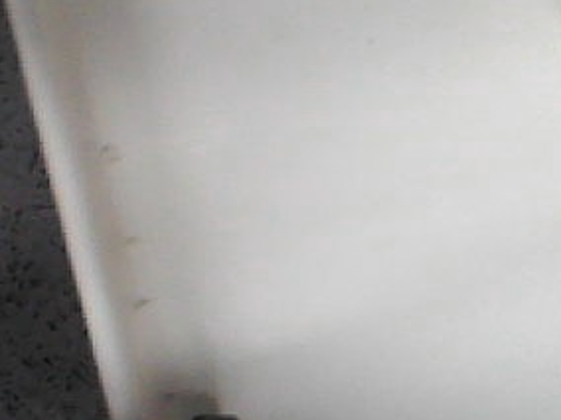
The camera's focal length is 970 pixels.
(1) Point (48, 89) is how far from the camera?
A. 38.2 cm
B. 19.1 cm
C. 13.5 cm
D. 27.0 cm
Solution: C
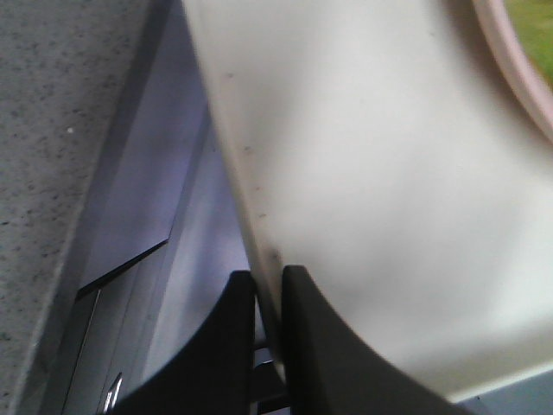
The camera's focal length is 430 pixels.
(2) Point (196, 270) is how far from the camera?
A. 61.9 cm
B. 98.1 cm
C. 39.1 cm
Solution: B
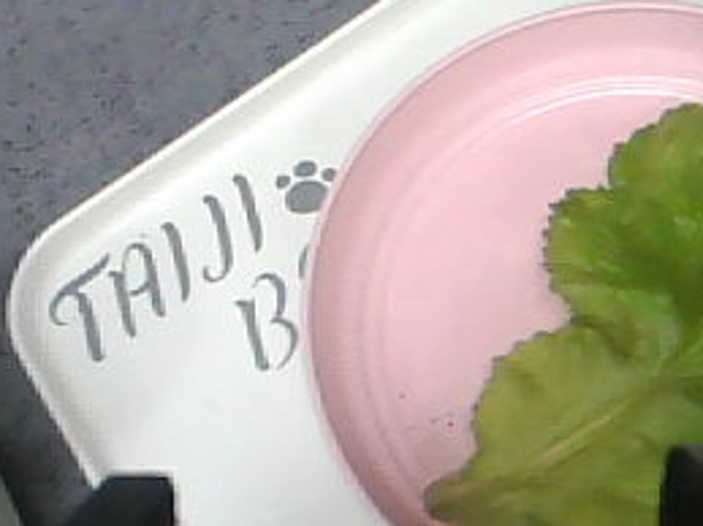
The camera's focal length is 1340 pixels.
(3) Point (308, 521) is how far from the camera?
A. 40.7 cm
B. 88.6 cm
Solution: A
